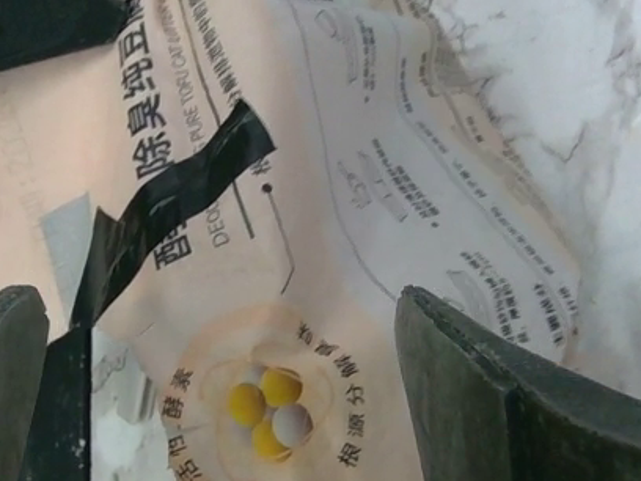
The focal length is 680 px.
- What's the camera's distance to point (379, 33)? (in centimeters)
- Estimated at 21.0 cm.
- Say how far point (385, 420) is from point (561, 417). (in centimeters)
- roughly 9.8 cm
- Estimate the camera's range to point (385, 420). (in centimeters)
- Estimated at 17.4 cm.
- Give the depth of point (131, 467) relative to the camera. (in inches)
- Somewhere near 14.4 in.
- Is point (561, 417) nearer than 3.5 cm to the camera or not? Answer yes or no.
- no
